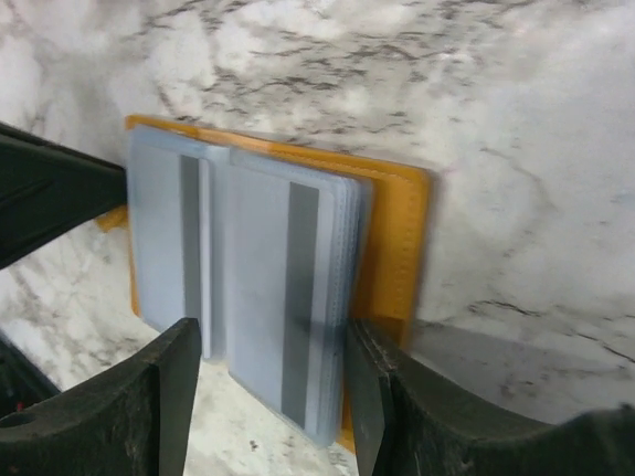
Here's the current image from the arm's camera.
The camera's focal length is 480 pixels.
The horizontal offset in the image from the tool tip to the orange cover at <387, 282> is three centimetres right.
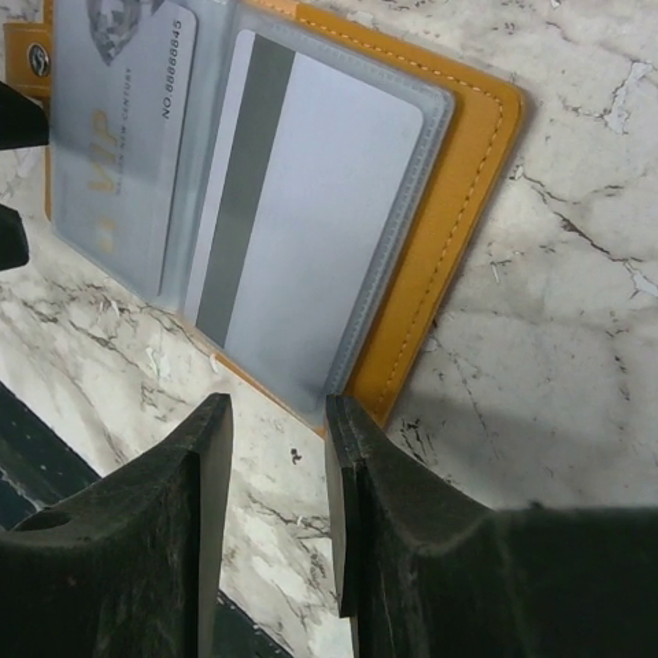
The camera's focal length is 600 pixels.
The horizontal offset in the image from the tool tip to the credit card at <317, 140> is one centimetre right.
